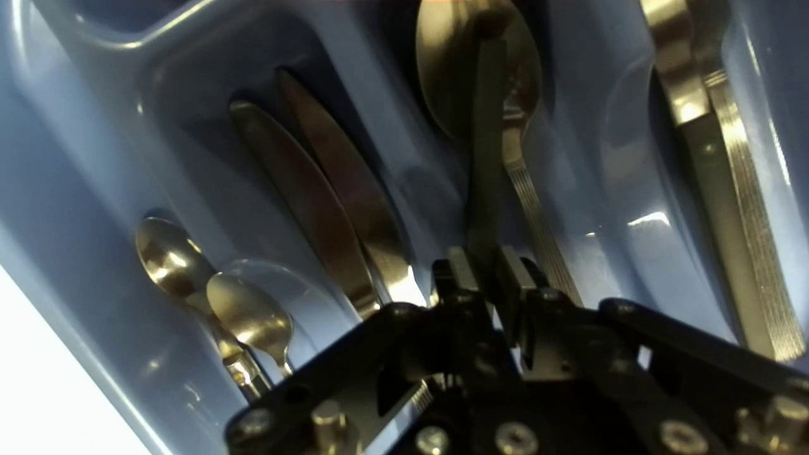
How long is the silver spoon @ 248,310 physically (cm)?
The longest side of the silver spoon @ 248,310 is approximately 4.5 cm.

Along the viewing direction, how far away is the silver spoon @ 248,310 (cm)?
Relative to the camera, the silver spoon @ 248,310 sits at a depth of 18.6 cm.

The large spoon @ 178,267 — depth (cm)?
The large spoon @ 178,267 appears at a camera distance of 18.3 cm.

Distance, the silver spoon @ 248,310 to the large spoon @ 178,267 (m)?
The real-world distance between the silver spoon @ 248,310 and the large spoon @ 178,267 is approximately 0.034 m.

